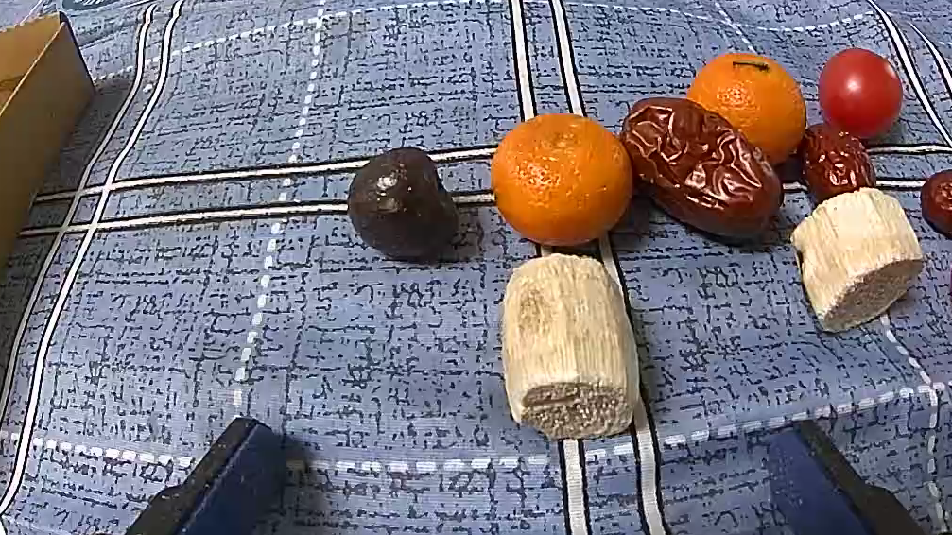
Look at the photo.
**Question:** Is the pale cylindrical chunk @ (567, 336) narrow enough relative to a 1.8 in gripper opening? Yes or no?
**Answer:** yes

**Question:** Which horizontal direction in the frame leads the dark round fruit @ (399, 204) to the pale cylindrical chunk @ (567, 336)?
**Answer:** right

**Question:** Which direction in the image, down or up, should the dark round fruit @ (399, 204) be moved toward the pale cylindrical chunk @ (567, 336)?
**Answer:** down

